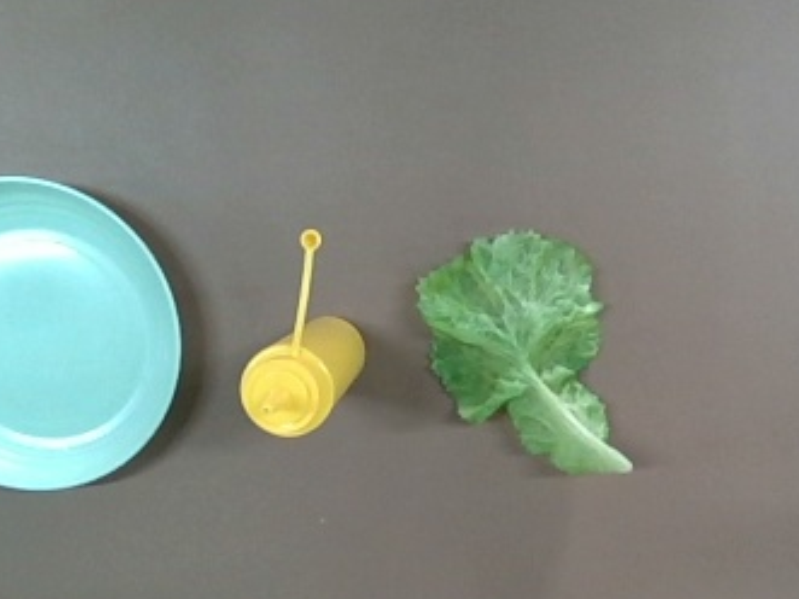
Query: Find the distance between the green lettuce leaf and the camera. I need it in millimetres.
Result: 589
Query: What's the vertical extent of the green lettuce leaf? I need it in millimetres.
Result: 33
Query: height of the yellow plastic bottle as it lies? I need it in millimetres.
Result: 153
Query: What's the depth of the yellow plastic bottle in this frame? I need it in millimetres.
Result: 462
